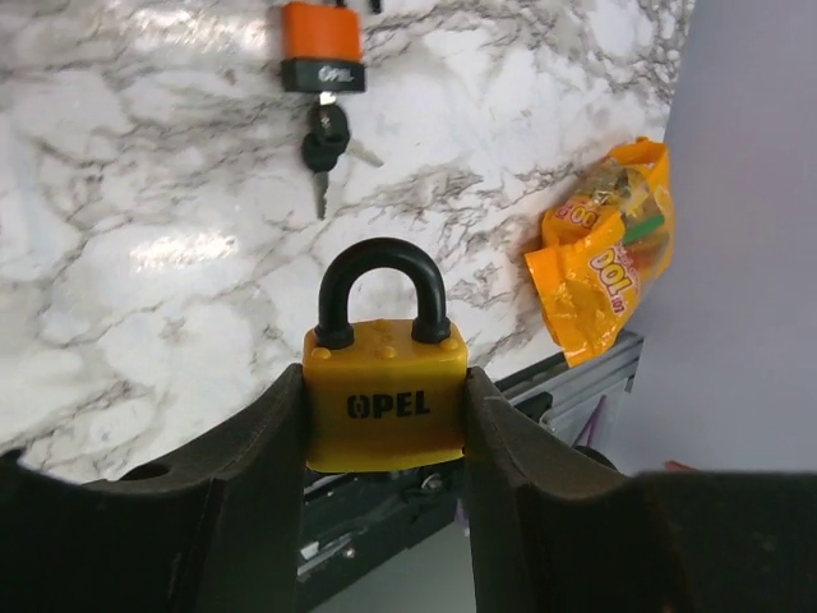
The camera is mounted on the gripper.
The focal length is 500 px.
Locate the marble in 3D relative to the camera. Output x, y, z in cm, where the axes are x right, y up, z backward. -> -13.1, 3.6, -26.5
xyz of the orange snack packet relative to the camera, in cm, axes x right, y up, z backward. -> 17.4, 6.5, -44.1
How is the small yellow padlock positioned relative to the camera? Give its x, y, z in cm, where the axes are x right, y up, z backward. -> -0.7, -1.7, -12.8
